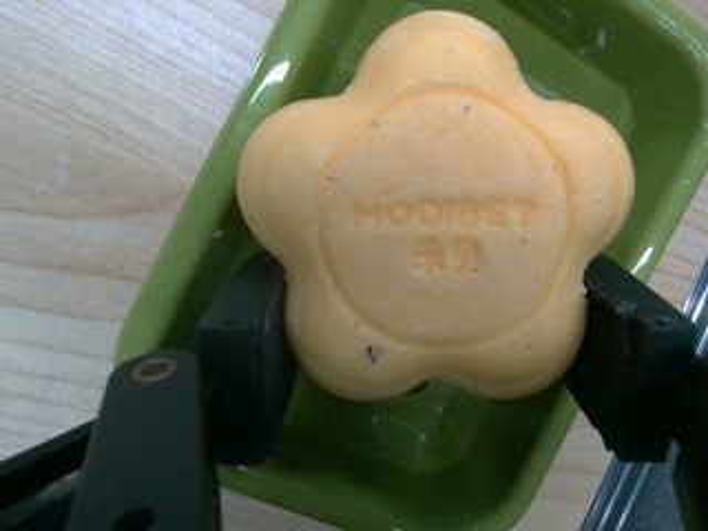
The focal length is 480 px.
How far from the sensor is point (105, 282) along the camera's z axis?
0.407ft

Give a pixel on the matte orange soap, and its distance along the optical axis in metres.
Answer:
[439,209], 0.069 metres

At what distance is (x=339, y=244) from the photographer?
7.1 centimetres

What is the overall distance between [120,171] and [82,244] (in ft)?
0.066

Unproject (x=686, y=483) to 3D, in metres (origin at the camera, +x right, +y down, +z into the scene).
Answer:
(0.048, 0.032, 0.065)

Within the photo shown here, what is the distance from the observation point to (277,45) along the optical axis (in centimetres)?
8.5

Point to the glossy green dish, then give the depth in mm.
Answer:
[647, 76], 108 mm

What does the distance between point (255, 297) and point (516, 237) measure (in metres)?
0.042

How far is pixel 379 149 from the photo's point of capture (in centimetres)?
6.7

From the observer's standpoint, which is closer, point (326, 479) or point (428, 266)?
point (428, 266)

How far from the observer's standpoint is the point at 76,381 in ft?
0.414

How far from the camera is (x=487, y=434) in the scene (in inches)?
4.73

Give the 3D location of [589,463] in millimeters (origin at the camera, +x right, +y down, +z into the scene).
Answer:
(74, 62, 144)

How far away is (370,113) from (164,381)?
47 millimetres

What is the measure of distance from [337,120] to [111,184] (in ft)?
0.253

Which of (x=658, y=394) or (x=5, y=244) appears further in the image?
(x=5, y=244)

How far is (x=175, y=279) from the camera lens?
9.1 cm

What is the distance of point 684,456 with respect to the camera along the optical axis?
0.220 ft

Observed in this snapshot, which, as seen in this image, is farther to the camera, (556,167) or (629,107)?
(629,107)
